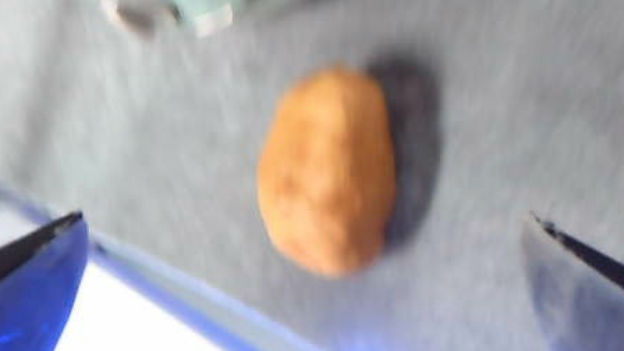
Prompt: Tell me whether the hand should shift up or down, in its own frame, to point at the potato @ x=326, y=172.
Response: Down.

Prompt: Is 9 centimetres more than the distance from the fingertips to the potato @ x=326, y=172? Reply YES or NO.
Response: NO.

